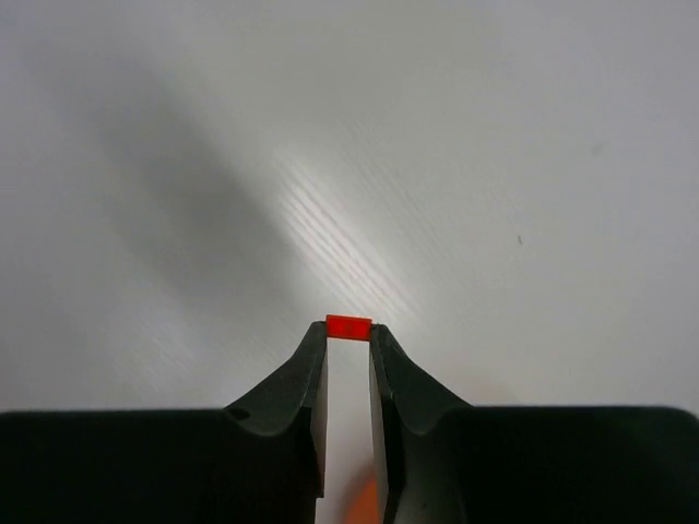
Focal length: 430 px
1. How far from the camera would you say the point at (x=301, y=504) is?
2.6 inches
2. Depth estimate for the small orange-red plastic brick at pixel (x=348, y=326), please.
5.6 inches
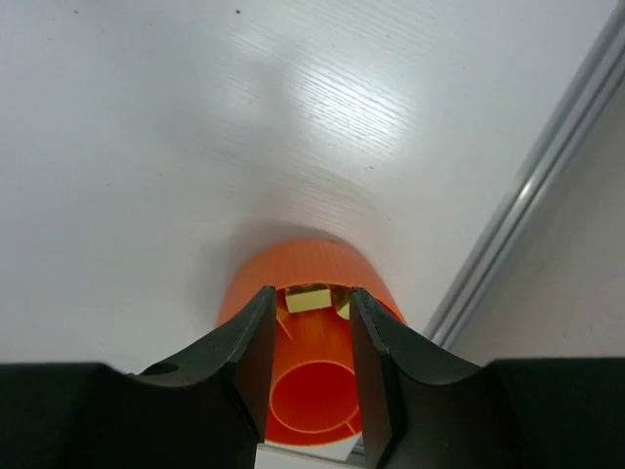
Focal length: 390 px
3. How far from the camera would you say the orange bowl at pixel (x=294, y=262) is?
10.5 inches
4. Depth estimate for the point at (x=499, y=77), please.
11.7 inches
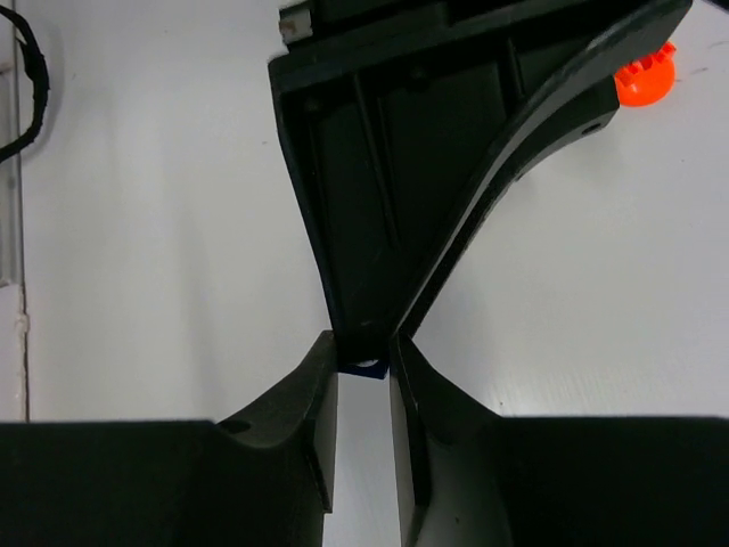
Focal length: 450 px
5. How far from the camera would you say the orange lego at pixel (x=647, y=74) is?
11.3 inches
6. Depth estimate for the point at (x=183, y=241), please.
12.7 inches
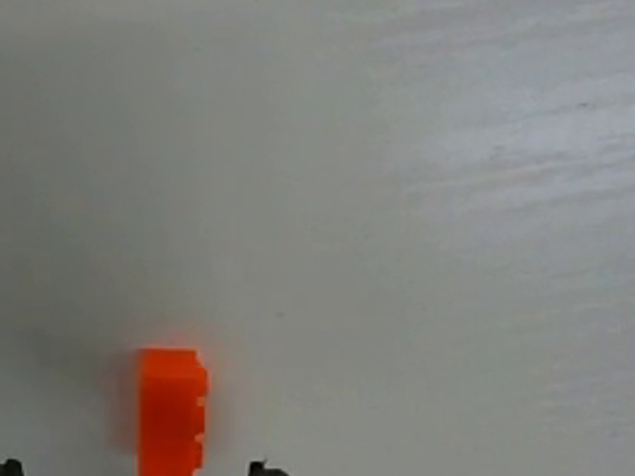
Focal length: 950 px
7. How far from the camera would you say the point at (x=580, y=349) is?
6.5 inches
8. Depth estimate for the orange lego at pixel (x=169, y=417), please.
6.1 inches
